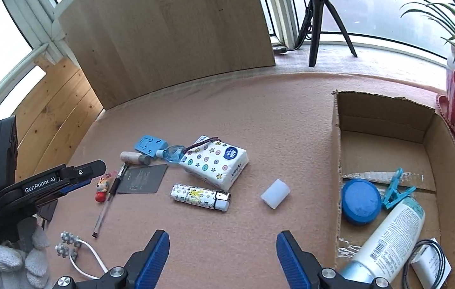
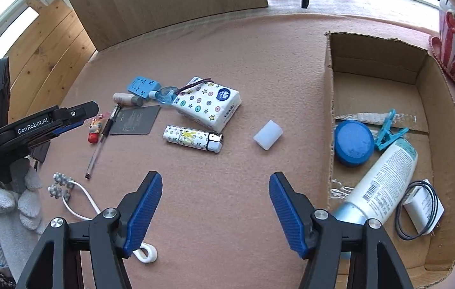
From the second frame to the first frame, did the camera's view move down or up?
Up.
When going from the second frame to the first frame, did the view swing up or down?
Up.
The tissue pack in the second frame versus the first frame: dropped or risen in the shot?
Risen.
